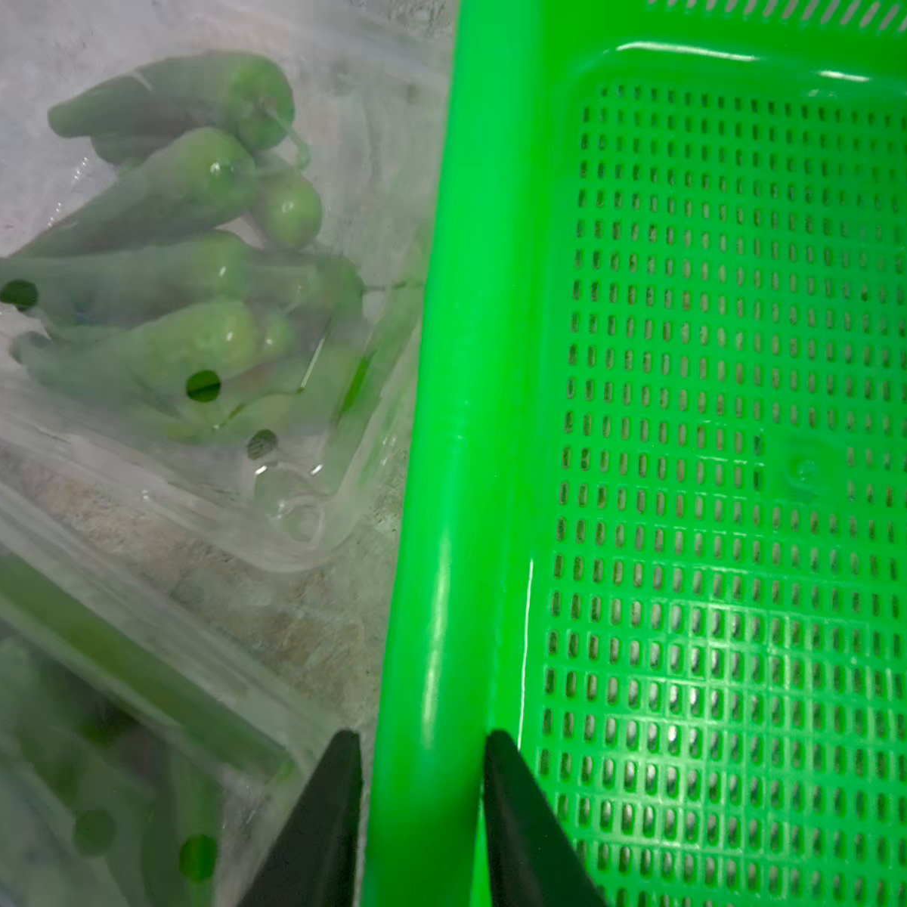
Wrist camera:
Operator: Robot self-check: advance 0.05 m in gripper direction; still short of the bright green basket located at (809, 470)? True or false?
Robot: true
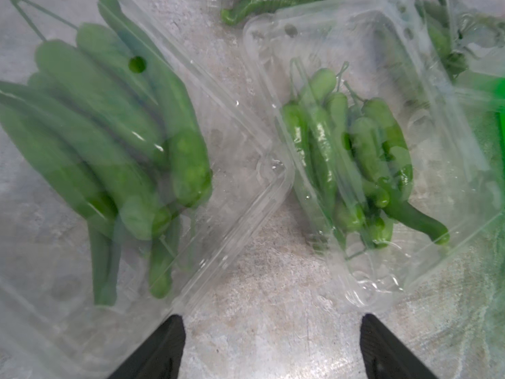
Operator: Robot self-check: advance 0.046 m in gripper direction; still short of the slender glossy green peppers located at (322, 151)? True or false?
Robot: true
